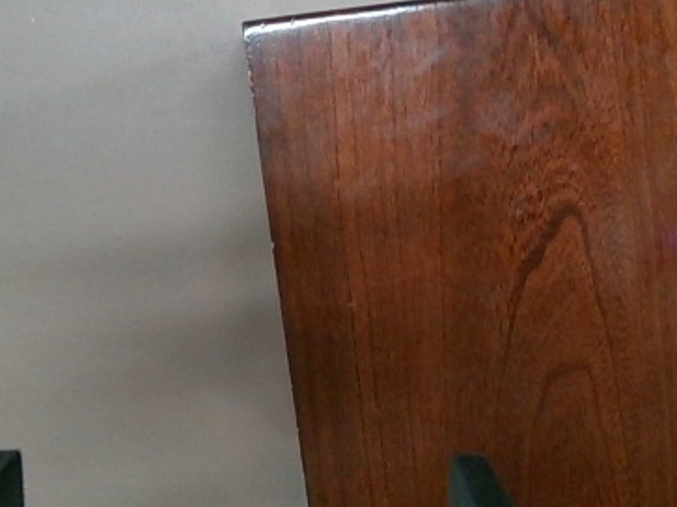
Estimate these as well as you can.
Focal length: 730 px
Input: How far back is the spot at column 114, row 312 relative to the spot at column 530, row 105, as seen by the camera?
A: 13 centimetres B: 21 centimetres
Output: B
Input: Depth estimate for the spot at column 543, row 407, please.
A: 42 centimetres B: 85 centimetres
Output: A
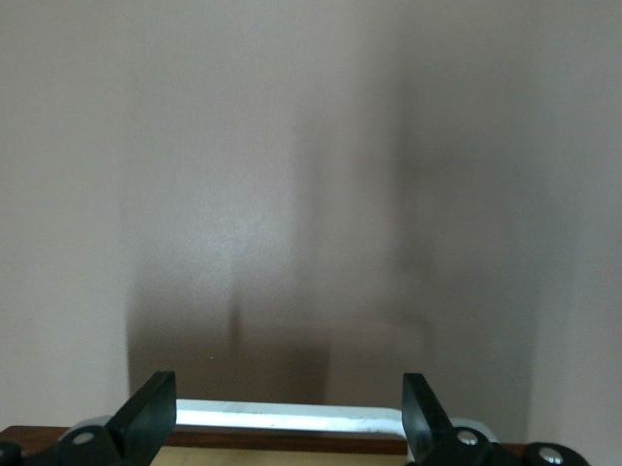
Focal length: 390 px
Input: Depth estimate for the spot at column 454, row 237, please.
A: 32 centimetres B: 62 centimetres
Output: A
